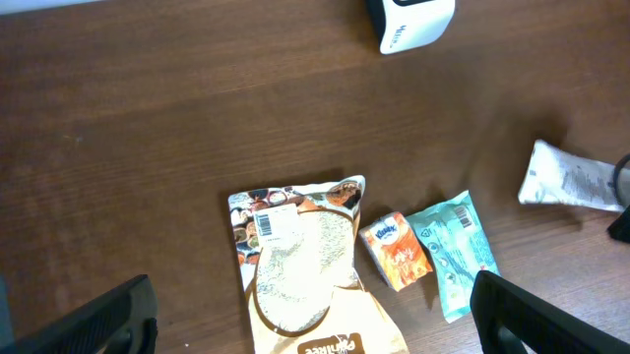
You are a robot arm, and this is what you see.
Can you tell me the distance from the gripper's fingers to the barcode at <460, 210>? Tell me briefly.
roughly 31.3 cm

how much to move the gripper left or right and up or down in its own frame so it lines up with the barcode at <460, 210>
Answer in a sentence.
You'd move 16.4 cm to the right and 12.1 cm down.

